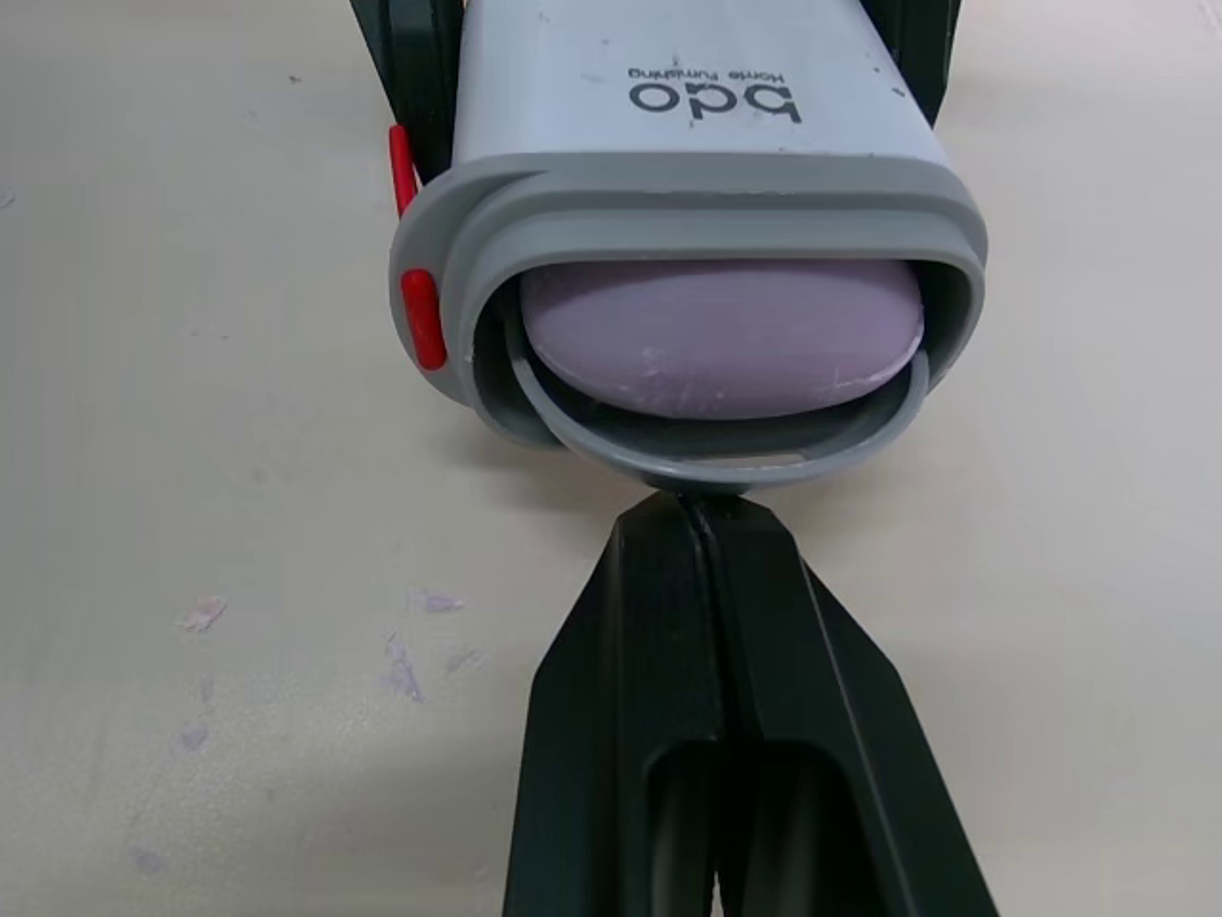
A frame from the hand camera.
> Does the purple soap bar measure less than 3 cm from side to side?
Yep
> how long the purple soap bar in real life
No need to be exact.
5 cm
